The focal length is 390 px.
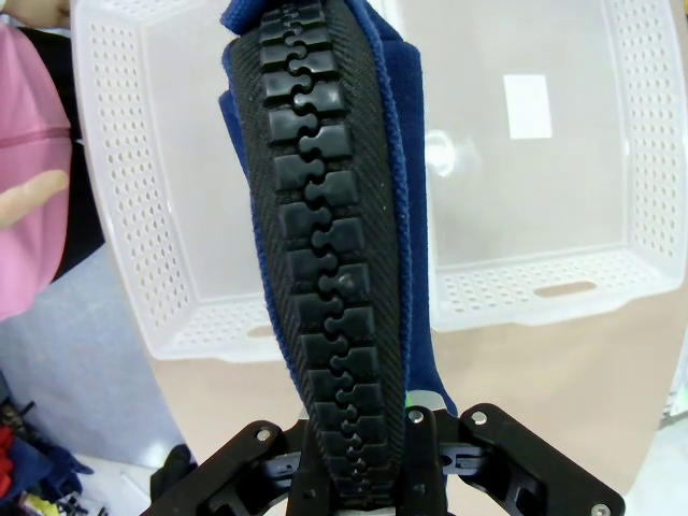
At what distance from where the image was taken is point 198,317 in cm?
32.1

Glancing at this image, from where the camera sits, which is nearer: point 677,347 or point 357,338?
point 357,338

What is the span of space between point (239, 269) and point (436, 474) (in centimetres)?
27.5

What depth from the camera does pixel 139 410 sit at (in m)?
1.60

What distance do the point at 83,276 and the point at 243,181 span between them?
1502 millimetres

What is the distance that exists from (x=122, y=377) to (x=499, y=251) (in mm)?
1784

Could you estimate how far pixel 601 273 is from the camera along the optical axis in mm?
264

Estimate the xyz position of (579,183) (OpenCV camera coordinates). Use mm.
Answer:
(194, -67, 280)

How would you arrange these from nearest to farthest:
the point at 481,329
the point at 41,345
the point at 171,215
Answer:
1. the point at 171,215
2. the point at 481,329
3. the point at 41,345

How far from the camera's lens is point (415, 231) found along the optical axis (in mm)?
128

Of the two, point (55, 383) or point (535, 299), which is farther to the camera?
point (55, 383)

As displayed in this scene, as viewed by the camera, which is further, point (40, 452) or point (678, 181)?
point (40, 452)

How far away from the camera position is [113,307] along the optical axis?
1.42 m

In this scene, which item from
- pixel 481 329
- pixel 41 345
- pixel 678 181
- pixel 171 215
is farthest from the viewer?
pixel 41 345

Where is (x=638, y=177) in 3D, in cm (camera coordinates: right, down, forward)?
(24.6, -7.3, 25.9)

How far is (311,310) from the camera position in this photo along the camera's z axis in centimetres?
6.1

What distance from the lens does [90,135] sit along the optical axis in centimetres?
22.2

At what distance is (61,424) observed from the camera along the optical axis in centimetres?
175.7

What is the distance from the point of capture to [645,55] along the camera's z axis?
0.20 meters

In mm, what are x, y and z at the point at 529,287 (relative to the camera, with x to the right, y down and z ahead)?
(136, 17, 268)

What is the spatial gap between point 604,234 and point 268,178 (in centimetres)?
33.6

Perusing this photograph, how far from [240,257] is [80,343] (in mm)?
1709

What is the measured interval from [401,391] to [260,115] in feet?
0.18
